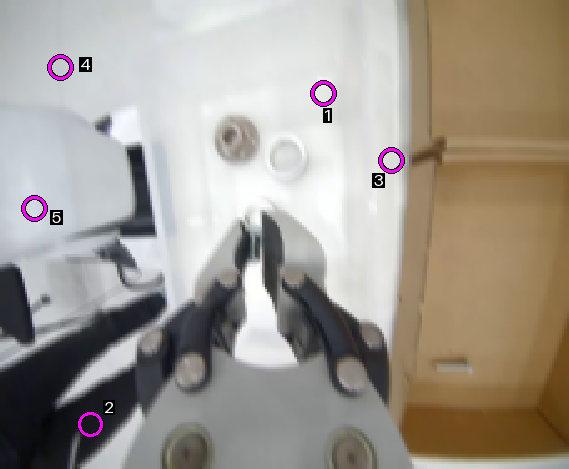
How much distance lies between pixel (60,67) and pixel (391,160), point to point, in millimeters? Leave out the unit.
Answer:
1925
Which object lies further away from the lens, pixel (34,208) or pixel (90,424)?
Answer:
pixel (90,424)
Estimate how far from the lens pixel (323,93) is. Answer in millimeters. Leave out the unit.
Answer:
233
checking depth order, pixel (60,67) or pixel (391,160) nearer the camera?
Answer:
pixel (391,160)
